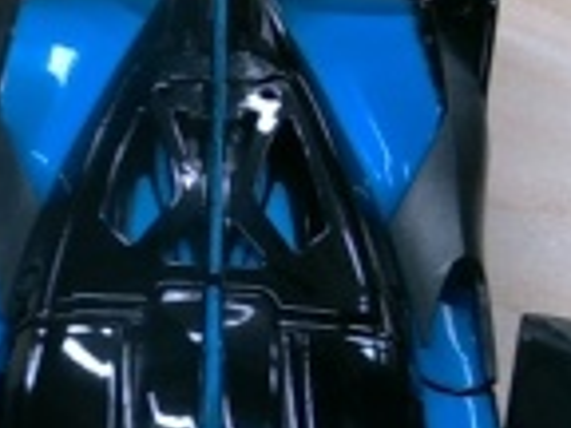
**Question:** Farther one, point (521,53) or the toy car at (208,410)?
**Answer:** Point (521,53)

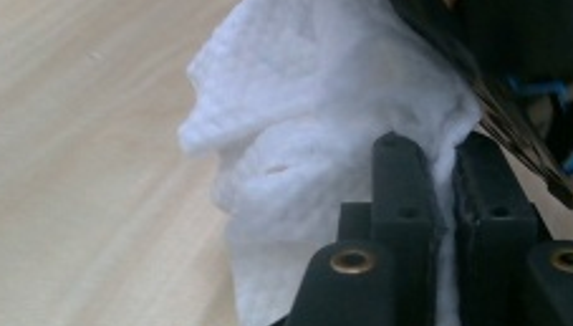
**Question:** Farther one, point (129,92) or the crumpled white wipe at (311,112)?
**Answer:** Point (129,92)

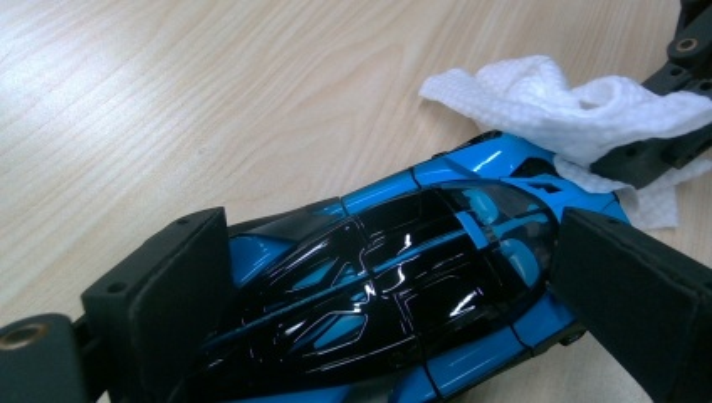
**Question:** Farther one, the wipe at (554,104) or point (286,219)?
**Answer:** The wipe at (554,104)

